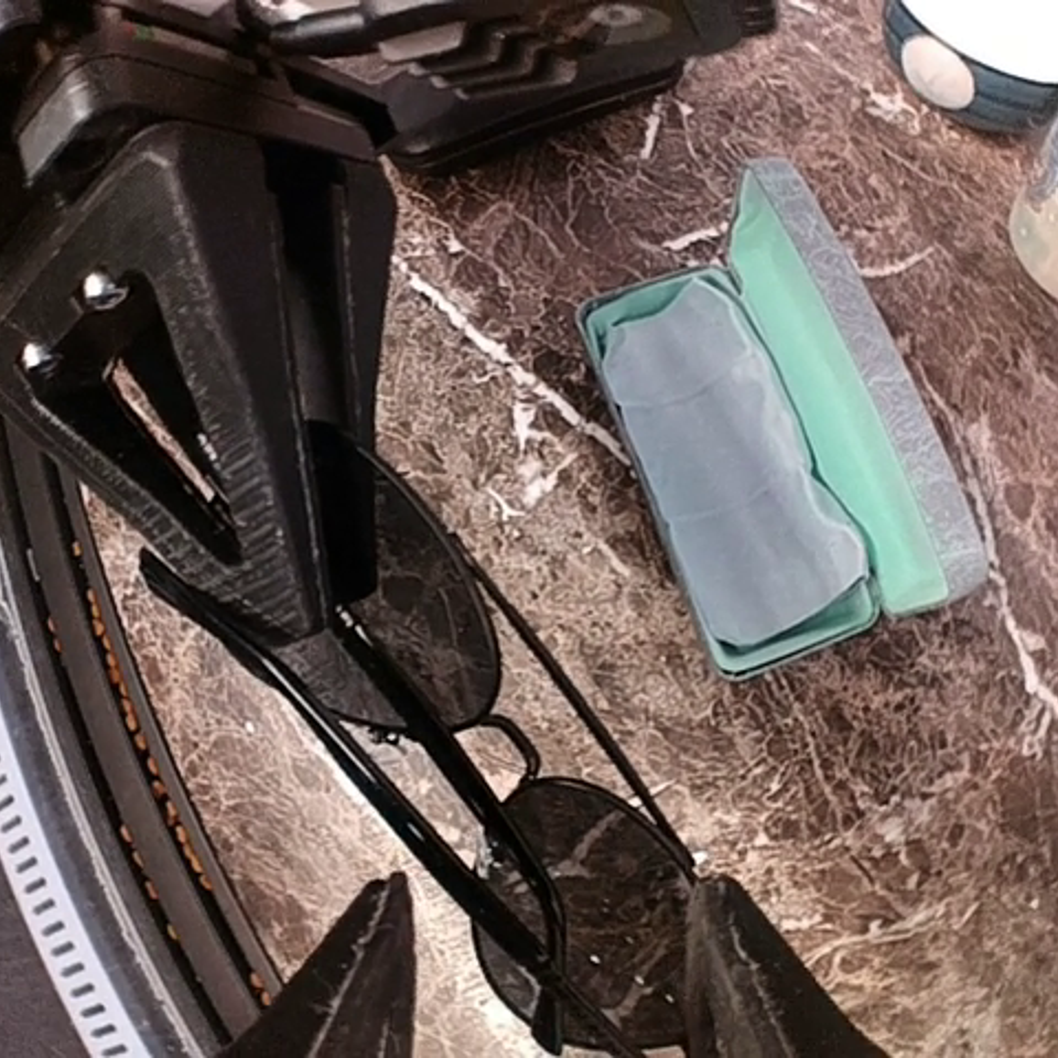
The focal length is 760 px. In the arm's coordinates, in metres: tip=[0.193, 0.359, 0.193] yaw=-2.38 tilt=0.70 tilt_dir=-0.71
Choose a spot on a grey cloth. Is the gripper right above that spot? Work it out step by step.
Grey cloth: at (713, 474)
Spot straight below the gripper: (563, 877)
Gap right in the image ≈ 0.046 m
Gap up in the image ≈ 0.115 m
Image right, in the arm's axes = (cos(yaw), sin(yaw)) = (cos(-2.38), sin(-2.38)) = (-0.724, -0.690)
Image up, in the arm's axes = (-sin(yaw), cos(yaw)) = (0.690, -0.724)
Move = gap right * image right + gap up * image up = 0.046 * (-0.724, -0.690) + 0.115 * (0.690, -0.724) = (0.046, -0.115) m
Target = tip + move = (0.193, 0.359) + (0.046, -0.115) = (0.239, 0.244) m
Distance to move = sqrt(0.046^2 + (-0.115)^2) = 0.124 m
Lined up (within 0.02 m)? 0.124 >= 0.02, so no
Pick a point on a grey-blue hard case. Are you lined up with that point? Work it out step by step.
Grey-blue hard case: at (867, 375)
Spot straight below the gripper: (563, 877)
Gap right in the image ≈ 0.087 m
Gap up in the image ≈ 0.124 m
Image right, in the arm's axes = (cos(yaw), sin(yaw)) = (cos(-2.38), sin(-2.38)) = (-0.724, -0.690)
Image up, in the arm's axes = (-sin(yaw), cos(yaw)) = (0.690, -0.724)
Move = gap right * image right + gap up * image up = 0.087 * (-0.724, -0.690) + 0.124 * (0.690, -0.724) = (0.023, -0.150) m
Target = tip + move = (0.193, 0.359) + (0.023, -0.150) = (0.216, 0.209) m
Distance to move = sqrt(0.023^2 + (-0.150)^2) = 0.152 m
Lined up (within 0.02 m)? 0.152 >= 0.02, so no
